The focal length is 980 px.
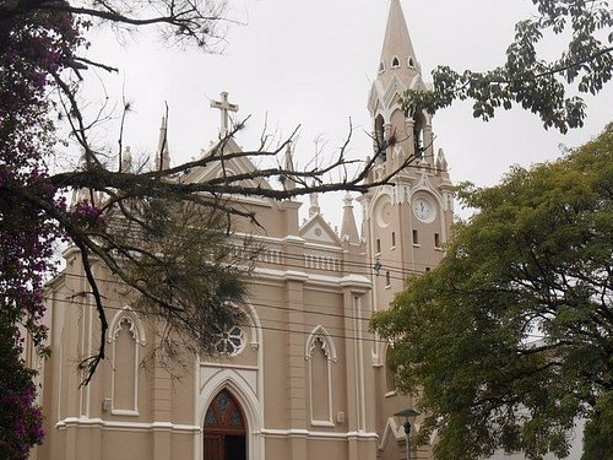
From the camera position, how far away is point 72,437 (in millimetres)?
27085

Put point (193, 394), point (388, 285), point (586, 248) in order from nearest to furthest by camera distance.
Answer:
1. point (586, 248)
2. point (193, 394)
3. point (388, 285)

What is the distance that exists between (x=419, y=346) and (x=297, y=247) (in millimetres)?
11127

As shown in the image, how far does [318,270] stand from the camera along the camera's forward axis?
1295 inches

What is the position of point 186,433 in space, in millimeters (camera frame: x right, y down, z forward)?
(-3606, 6145, 29242)

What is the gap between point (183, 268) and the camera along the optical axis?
10.5 metres

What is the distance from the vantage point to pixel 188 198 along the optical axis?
9.88m

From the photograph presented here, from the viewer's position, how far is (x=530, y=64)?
1064 centimetres

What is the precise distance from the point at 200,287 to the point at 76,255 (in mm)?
17132

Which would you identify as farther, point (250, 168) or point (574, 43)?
point (250, 168)

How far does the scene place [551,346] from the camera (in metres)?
20.1

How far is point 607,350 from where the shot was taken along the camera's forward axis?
19.5 meters

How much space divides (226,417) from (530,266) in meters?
13.2

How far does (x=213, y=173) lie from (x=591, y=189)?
44.1ft

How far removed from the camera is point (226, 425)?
30.4m

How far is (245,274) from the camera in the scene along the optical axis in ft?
38.0

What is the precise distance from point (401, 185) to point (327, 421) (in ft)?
50.2

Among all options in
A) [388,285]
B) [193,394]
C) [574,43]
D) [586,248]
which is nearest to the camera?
[574,43]

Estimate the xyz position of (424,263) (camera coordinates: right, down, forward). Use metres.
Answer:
(5.23, 1.47, 43.47)

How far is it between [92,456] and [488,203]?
525 inches

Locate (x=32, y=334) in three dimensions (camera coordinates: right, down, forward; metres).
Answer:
(-3.18, 1.21, 11.18)

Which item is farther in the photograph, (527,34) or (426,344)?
(426,344)

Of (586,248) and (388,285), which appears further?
(388,285)
